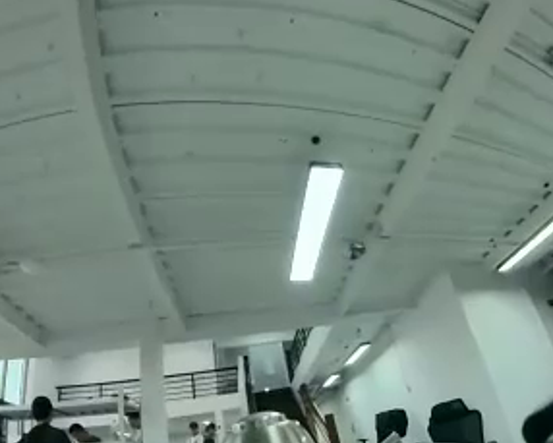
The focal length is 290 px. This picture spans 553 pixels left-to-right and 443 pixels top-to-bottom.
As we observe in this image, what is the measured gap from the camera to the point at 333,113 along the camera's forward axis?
2.087m

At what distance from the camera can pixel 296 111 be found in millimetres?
2041

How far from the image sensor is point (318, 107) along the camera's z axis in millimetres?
2038

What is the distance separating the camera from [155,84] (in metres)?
1.742

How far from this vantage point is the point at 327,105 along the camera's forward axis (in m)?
2.041

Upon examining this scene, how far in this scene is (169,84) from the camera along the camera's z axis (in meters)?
1.760
